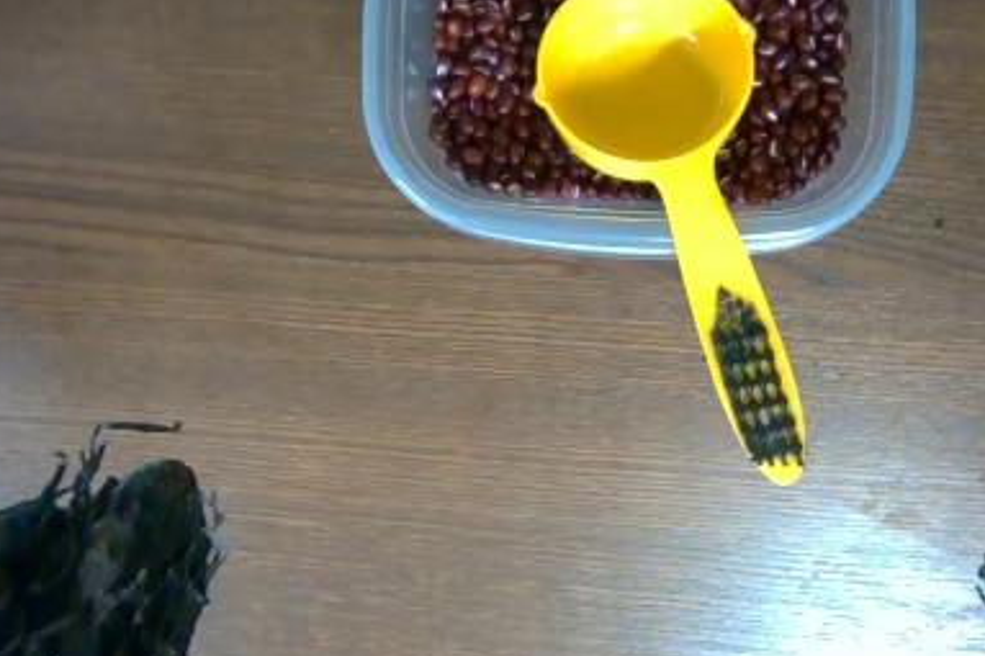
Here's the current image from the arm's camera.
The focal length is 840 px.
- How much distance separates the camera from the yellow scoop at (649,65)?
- 26.0 centimetres
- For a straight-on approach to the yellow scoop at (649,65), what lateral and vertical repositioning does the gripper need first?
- right: 1.1 centimetres, up: 0.3 centimetres
